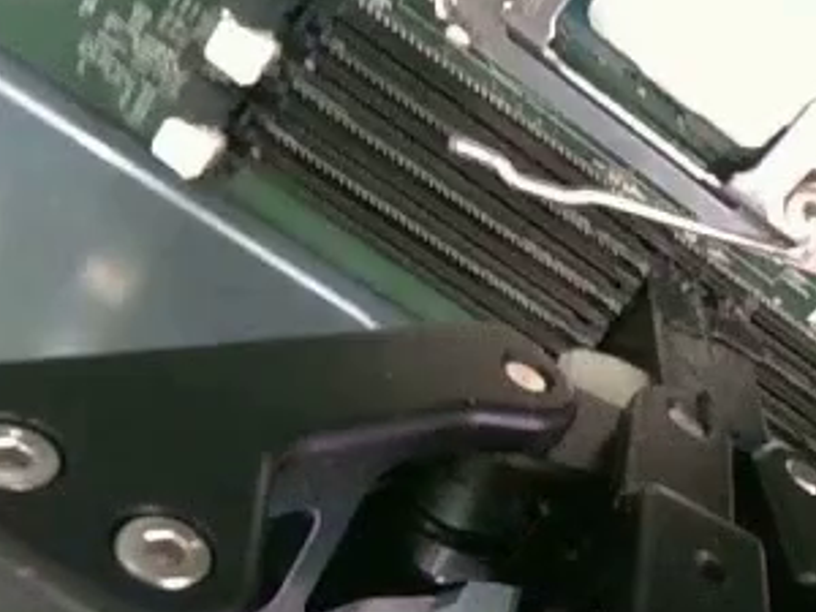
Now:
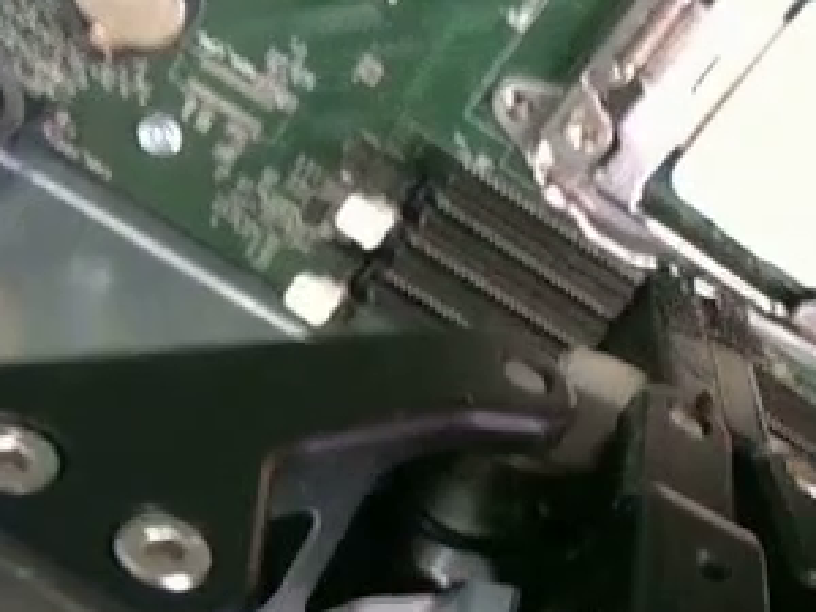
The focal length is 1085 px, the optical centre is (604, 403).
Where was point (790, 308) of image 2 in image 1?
[723, 177]
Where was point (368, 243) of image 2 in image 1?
[244, 79]
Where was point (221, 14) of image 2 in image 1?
out of view
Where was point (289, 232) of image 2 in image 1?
[165, 81]
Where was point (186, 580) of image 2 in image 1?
on the gripper
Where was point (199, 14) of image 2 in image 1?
out of view
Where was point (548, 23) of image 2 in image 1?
out of view
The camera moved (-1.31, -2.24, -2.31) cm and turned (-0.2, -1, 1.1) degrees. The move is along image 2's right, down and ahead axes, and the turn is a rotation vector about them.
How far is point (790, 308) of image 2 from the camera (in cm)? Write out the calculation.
Match in image 1: (723, 177)
Lens distortion: small
Without the rotation = (723, 177) rotated by (0.2, 1, -1.1) degrees = (738, 170)
Parallax in y = 170 - 308 = -138 px
Pixels from centre = 170 - 403 = -233 px
Depth = (focal length × move down - pixels from centre × move ahead) / parallax = (1085 × (-2.24) - (-233) × (-2.31)) / (-138) = (-2430.4 - 538.23) / (-138) = -2968.63 / (-138) = 21.5 cm
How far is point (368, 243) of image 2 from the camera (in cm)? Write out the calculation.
Match in image 1: (244, 79)
Lens distortion: small
Without the rotation = (244, 79) rotated by (0.2, 1, -1.1) degrees = (258, 83)
Parallax in y = 83 - 243 = -160 px
Pixels from centre = 83 - 403 = -320 px
Depth = (focal length × move down - pixels from centre × move ahead) / parallax = (1085 × (-2.24) - (-320) × (-2.31)) / (-160) = (-2430.4 - 739.2) / (-160) = -3169.6 / (-160) = 19.8 cm
